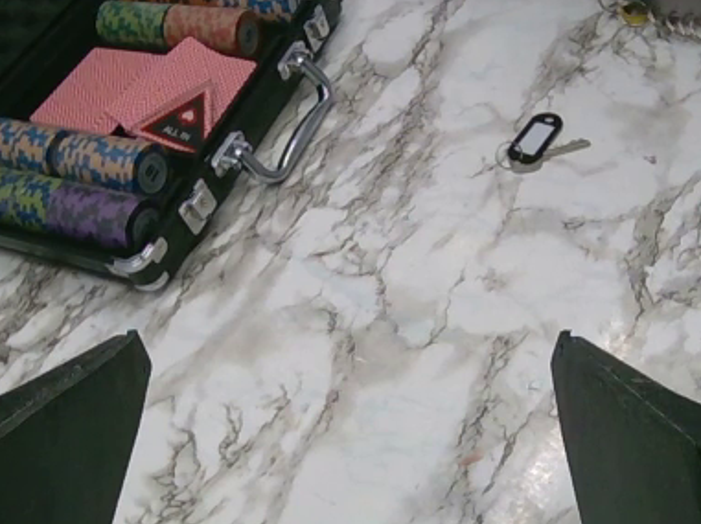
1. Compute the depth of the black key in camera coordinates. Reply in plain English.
18.2 inches, roughly.
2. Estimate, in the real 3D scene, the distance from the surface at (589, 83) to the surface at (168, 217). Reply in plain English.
Close to 11.5 inches.
